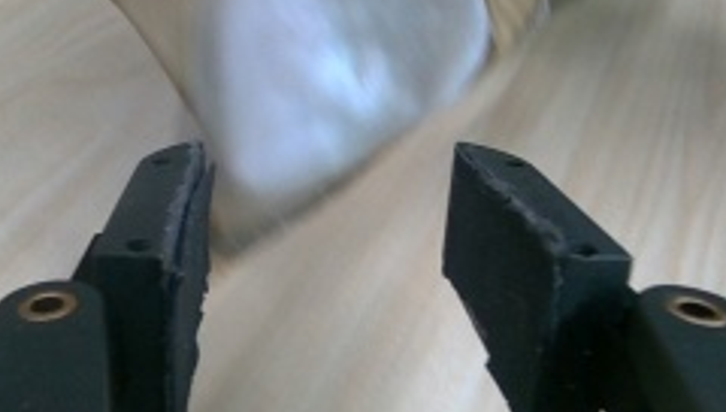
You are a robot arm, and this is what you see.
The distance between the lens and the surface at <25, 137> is 17.5 centimetres.
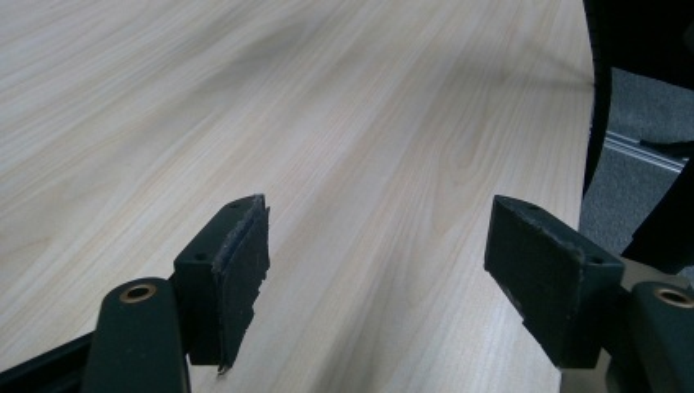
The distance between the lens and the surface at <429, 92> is 25.6 centimetres.
